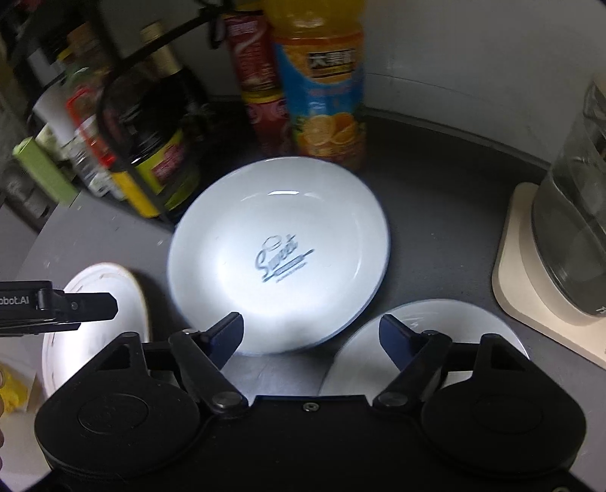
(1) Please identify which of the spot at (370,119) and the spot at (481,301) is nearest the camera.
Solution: It looks like the spot at (481,301) is nearer.
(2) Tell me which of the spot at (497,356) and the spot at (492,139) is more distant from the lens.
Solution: The spot at (492,139).
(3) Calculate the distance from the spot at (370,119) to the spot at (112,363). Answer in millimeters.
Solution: approx 324 mm
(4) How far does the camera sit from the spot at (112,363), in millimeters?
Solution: Estimated at 67 mm.
